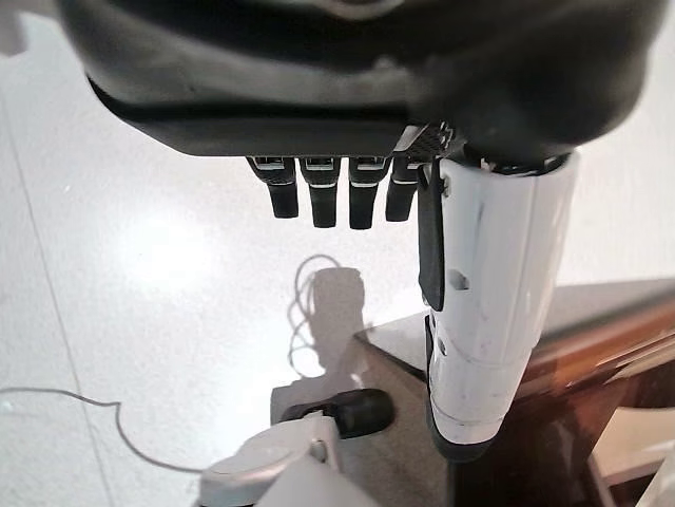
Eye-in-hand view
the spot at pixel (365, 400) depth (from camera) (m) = 0.49
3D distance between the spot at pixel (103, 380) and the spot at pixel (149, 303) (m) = 0.13
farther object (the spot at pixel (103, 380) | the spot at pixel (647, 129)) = spot at pixel (647, 129)
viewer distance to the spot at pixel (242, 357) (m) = 0.53
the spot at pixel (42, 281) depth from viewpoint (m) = 0.55
